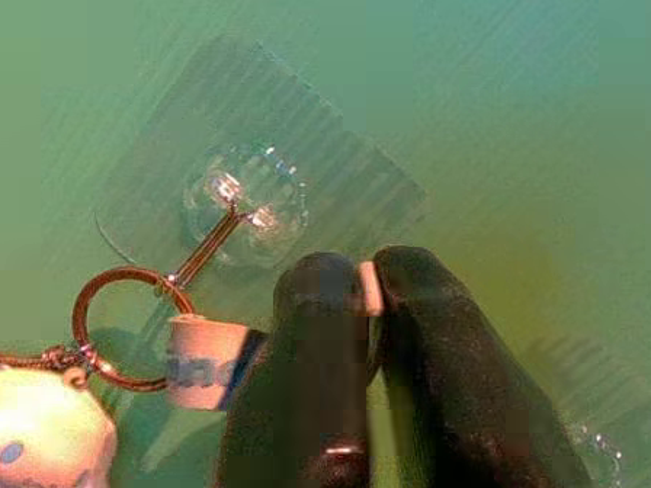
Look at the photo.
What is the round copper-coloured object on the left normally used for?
Holding keys or charms together
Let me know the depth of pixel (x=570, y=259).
Approx. 110 mm
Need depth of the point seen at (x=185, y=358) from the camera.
Approx. 99 mm
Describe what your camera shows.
Your two dark gripper fingers reach in from the bottom over a green surface. To their left is a metal ring with a lettered tag and a pale charm at the lower left. Above the ring is a clear, ribbed piece with a shiny round dome, and part of something similar shows at the lower right.
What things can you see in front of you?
A metal ring with a small lettered tag, a pale charm, a clear ribbed piece with a shiny dome, and two dark gripper fingers on a green surface.
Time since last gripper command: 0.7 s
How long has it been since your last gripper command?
0.7 s
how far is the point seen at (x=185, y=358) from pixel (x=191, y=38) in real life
Approx. 61 mm
